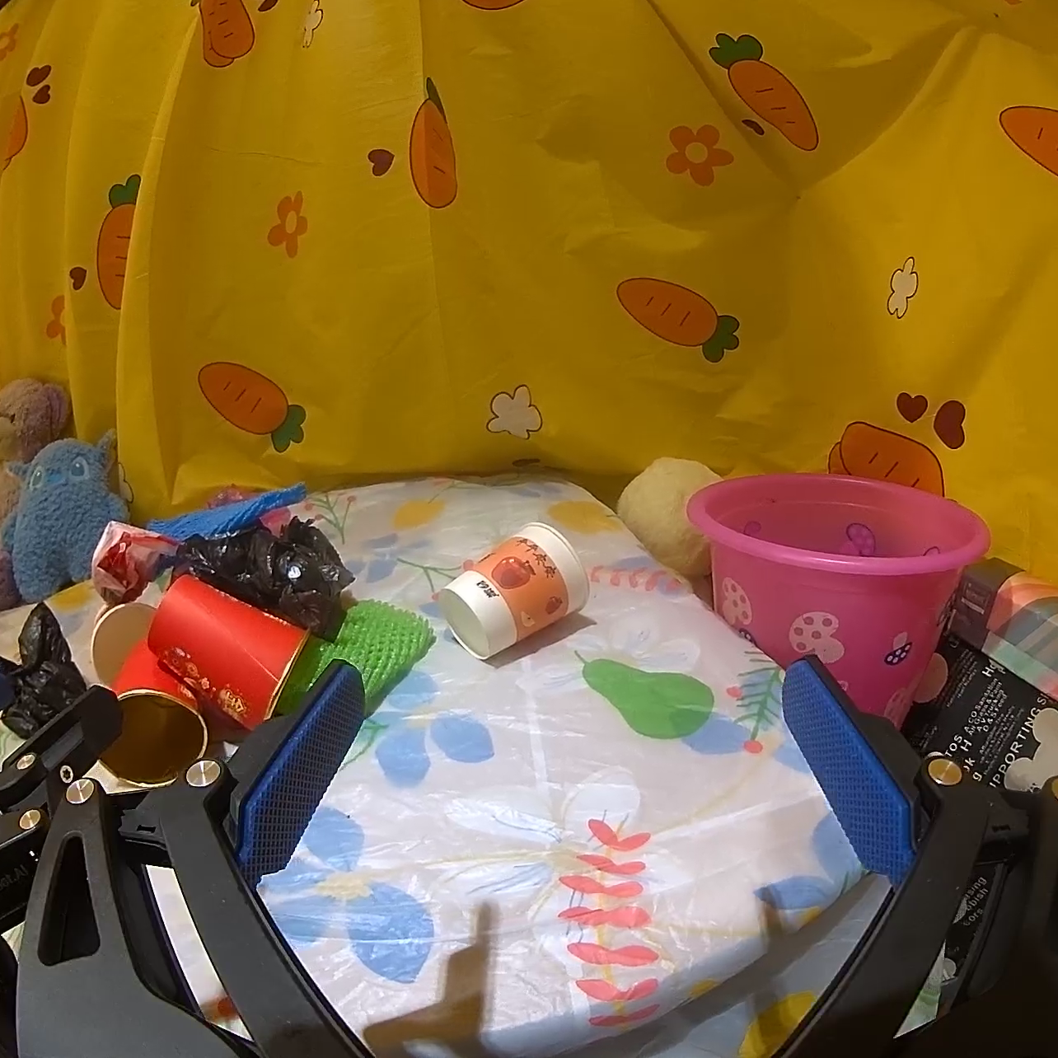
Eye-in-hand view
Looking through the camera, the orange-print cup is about 311mm away.
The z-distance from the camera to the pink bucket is 265mm.
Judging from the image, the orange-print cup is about 96mm long.
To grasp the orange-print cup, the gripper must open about 62mm.
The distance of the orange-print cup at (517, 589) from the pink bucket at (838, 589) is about 194mm.
